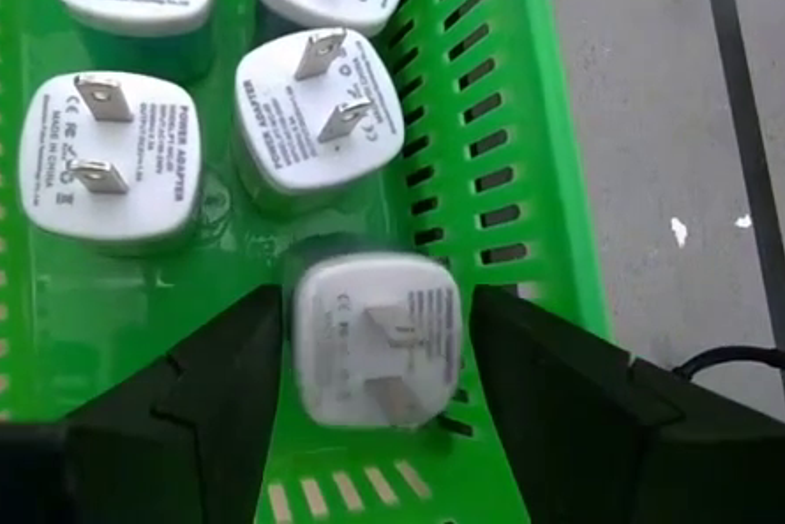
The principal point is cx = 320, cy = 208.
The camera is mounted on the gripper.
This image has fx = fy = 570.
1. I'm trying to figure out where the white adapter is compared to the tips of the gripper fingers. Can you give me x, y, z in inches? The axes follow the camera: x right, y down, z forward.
(-0.1, 0.1, -0.7)
